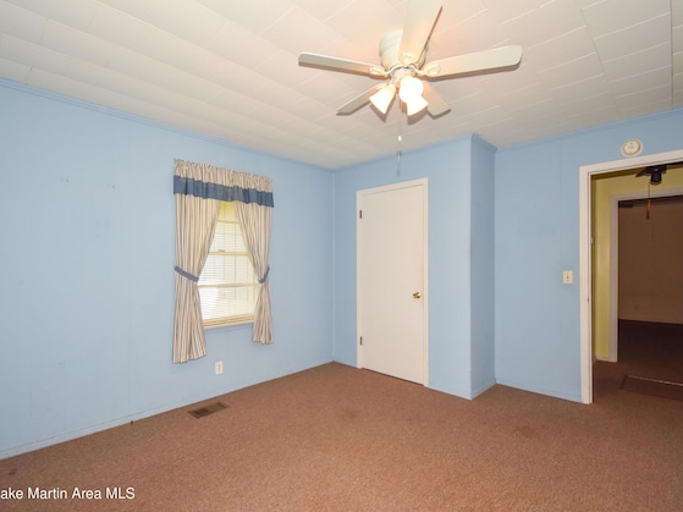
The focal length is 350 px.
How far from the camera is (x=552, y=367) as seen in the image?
3.46 metres

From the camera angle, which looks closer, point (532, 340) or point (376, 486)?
point (376, 486)

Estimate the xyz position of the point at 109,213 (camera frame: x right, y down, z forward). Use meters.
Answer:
(-1.86, -0.34, 2.78)

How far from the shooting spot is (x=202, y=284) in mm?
3370

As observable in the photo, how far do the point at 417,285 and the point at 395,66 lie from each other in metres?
2.49

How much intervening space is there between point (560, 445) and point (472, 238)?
5.89 ft

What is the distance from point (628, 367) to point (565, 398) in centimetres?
172

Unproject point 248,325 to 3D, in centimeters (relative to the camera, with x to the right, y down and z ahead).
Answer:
(-99, 74, 371)

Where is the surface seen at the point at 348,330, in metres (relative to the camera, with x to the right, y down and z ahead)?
(0.09, 0.95, 4.50)

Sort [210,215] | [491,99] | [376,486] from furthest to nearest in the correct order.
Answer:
[210,215], [491,99], [376,486]

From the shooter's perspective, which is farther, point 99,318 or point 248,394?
point 248,394

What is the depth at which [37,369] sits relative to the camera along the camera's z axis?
243cm

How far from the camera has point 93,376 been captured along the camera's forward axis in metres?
2.67

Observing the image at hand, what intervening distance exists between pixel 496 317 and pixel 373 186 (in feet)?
6.63

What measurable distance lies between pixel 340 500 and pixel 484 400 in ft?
6.48

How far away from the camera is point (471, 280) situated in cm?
342

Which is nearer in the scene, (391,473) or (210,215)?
(391,473)

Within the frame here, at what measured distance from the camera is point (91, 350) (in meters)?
2.66

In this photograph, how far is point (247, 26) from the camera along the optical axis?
1827mm

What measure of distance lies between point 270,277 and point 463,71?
9.35ft

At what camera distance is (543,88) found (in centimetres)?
252

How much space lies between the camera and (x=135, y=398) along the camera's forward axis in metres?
2.90

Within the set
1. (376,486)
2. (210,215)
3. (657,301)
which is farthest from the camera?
(657,301)
